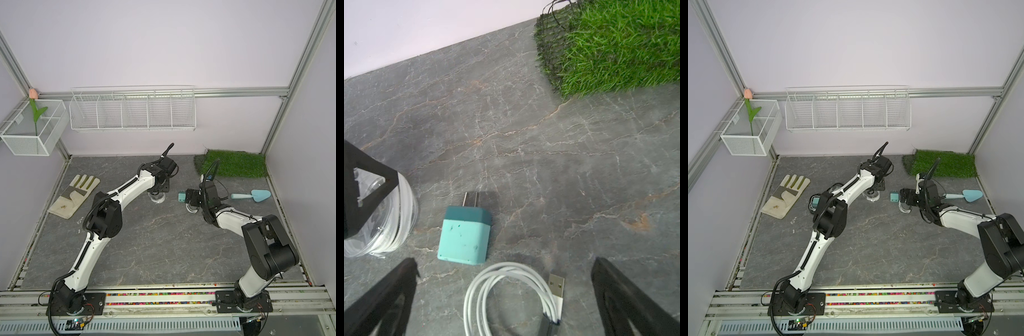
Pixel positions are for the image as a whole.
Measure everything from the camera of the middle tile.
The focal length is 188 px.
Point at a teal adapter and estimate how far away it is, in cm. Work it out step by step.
Pixel: (464, 236)
Endpoints: (442, 223), (490, 230)
Size in the image = sqrt((490 - 442)**2 + (230 - 223)**2) = 49 px
Physical size ~ 4.5 cm
Depth = focal length * physical size / size in the image = 188 * 4.5 / 49 = 17.3 cm
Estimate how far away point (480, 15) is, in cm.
32.6
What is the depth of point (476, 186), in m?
0.215
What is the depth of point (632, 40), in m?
0.171
